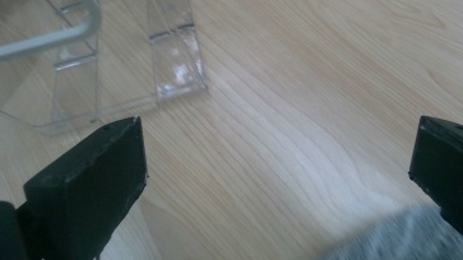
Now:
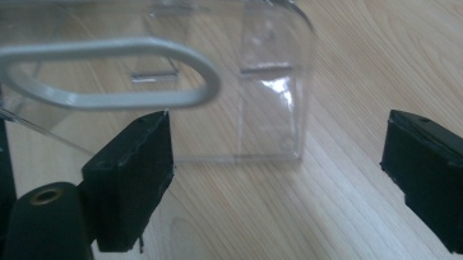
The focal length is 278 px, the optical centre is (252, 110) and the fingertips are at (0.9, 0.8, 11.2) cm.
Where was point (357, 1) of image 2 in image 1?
out of view
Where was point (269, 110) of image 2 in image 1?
[176, 60]
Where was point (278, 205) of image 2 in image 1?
[196, 133]
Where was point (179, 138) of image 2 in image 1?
[106, 92]
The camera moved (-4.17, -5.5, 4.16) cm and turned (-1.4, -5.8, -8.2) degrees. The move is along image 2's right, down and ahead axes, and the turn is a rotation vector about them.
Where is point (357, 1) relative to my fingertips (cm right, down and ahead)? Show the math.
In image 1: out of view, so can't triangulate
Depth: about 25.3 cm
Right of the camera: about 9.7 cm
Down from the camera: about -10.0 cm
Offset = (right, down, depth) - fingertips = (9.7, -10.0, 25.3) - (0.9, 0.8, 11.2) = (8.8, -10.8, 14.1) cm
Between the fingers? no
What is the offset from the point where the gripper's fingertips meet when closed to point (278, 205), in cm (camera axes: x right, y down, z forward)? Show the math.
In image 1: (196, 133)
Lens distortion: small
Corrected for the turn = (196, 133) rotated by (1.4, 5.8, 8.2) degrees = (223, 120)
Parallax in y = 120 - 205 = -85 px
Pixels from centre = 120 - 110 = 10 px
Depth = (focal length * move down - pixels from centre * move ahead) / parallax = (278 * (-5.5) - 10 * 4.16) / (-85) = (-1529 - 41.6) / (-85) = -1570.6 / (-85) = 18.5 cm
Right of the camera = (x - centre x) * depth / focal length = (278 - 252) * 18.5 / 278 = 1.7 cm
Down from the camera = (y - centre y) * depth / focal length = (205 - 110) * 18.5 / 278 = 6.3 cm
Offset = (right, down, depth) - fingertips = (1.7, 6.3, 18.5) - (0.9, 0.8, 11.2) = (0.8, 5.5, 7.3) cm
Between the fingers? no
